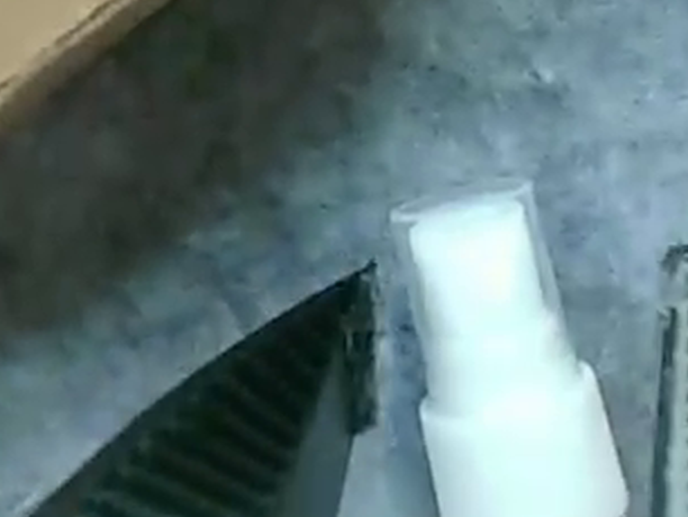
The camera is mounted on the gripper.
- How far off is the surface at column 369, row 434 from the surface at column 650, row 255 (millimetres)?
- approx. 44 millimetres
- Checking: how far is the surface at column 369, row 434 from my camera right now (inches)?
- approx. 5.4 inches
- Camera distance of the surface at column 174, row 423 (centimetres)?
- approx. 10.8 centimetres
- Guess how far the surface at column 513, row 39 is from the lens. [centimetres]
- approx. 12.2 centimetres
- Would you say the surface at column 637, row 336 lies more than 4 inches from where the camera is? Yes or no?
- yes
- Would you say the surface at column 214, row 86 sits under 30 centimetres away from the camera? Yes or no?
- yes
